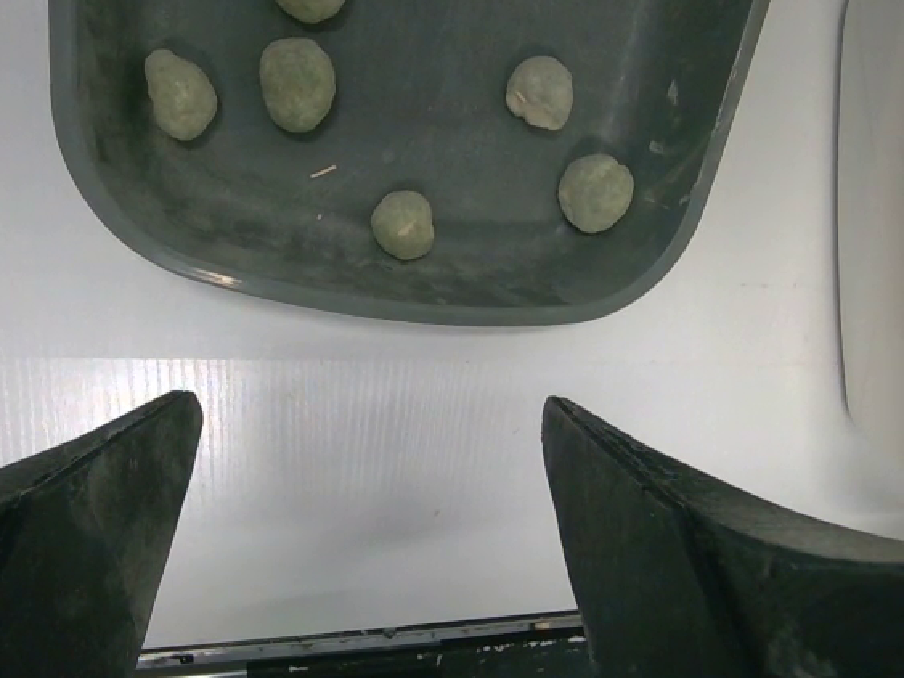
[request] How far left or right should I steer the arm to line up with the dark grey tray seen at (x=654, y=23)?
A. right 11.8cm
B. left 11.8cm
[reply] A
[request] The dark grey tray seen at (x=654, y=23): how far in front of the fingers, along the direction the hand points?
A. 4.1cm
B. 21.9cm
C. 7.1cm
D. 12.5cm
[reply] B
